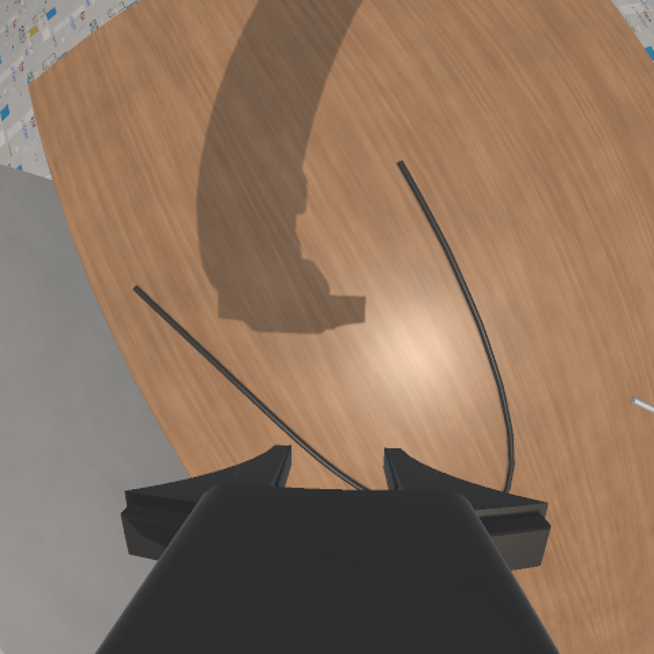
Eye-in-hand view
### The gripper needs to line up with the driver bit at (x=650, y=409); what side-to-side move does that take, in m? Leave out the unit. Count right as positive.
+0.277

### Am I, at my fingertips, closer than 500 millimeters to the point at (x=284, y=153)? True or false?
True

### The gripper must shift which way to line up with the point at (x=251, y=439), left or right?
left

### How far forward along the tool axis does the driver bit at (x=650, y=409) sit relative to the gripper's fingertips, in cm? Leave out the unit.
15.3

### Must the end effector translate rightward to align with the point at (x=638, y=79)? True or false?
True

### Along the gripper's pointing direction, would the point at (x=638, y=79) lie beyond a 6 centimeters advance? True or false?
True

